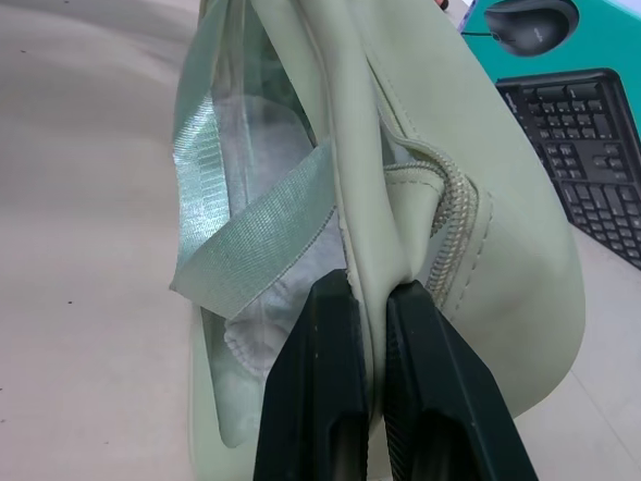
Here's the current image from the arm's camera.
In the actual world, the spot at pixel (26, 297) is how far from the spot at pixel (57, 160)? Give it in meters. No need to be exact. Around 0.10 m.
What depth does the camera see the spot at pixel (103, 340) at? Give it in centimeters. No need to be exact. Around 20 cm.
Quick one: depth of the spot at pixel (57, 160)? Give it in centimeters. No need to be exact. Around 26 cm.
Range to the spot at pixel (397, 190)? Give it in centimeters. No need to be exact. Around 10 cm.
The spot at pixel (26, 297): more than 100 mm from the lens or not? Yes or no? Yes.
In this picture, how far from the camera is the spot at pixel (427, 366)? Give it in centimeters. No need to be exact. Around 6 cm.
